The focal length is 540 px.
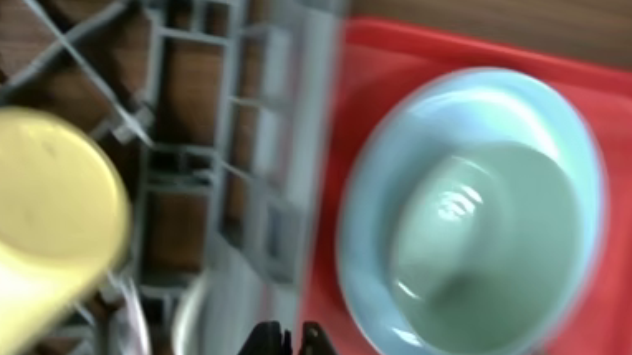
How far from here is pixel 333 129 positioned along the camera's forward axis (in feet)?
0.960

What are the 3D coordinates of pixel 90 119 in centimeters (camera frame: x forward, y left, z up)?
(24.6, 10.6, 2.7)

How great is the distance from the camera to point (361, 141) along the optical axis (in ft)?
0.986

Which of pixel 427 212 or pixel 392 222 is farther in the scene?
pixel 427 212

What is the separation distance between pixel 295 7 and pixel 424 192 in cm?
15.6

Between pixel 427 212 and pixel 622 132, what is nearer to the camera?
pixel 427 212

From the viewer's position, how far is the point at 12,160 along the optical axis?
0.474ft

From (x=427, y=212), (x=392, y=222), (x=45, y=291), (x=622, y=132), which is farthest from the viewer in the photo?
(x=622, y=132)

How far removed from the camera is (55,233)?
149mm

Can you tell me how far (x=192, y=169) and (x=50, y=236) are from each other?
11.5cm

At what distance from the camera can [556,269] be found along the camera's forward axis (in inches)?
12.42

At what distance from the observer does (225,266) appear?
23.8cm

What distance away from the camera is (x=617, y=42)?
0.366m

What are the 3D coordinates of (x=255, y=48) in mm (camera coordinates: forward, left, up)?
(258, 30, 63)

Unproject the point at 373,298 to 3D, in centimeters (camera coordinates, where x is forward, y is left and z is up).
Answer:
(30.8, -3.2, -6.8)

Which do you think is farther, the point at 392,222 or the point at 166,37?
the point at 392,222

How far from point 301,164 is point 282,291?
0.149 feet

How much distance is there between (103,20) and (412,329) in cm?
21.2

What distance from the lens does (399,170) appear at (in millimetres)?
298

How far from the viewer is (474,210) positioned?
0.332 metres

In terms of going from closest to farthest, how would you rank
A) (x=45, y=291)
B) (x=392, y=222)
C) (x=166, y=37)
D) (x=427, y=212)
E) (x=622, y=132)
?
(x=45, y=291), (x=166, y=37), (x=392, y=222), (x=427, y=212), (x=622, y=132)

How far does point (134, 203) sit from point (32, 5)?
3.81 inches

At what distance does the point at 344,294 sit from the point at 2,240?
0.191 m
